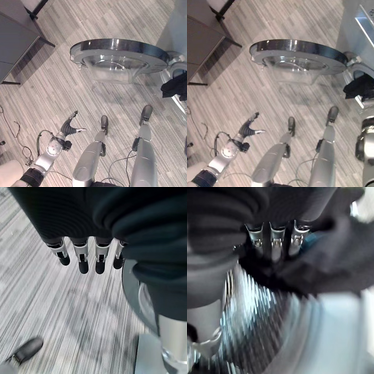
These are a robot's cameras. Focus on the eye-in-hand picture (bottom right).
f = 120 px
(1) Out of the point at (x=204, y=330) and the point at (x=257, y=289), which is closer in? Answer in a sentence.
Solution: The point at (x=204, y=330) is closest.
(2) Quick one: depth of the point at (x=252, y=275)? Answer in a sentence.
Solution: The camera is 11.7 centimeters from the point at (x=252, y=275).
(3) Camera distance of the point at (x=251, y=313)? Tell me briefly.
Solution: About 13.0 centimeters from the camera.
